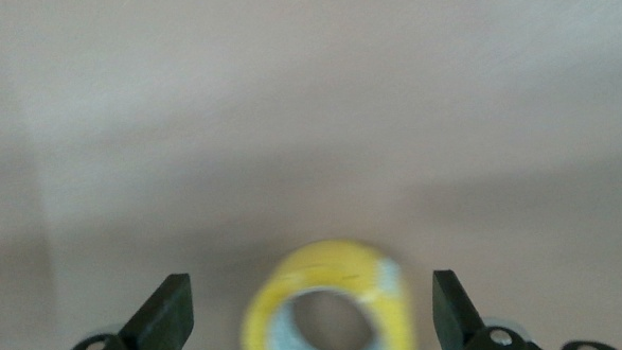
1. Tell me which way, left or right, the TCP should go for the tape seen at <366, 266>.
right
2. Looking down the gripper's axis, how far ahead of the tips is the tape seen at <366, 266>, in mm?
101 mm
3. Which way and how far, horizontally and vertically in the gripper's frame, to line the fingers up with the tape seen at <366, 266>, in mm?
right by 28 mm / down by 43 mm
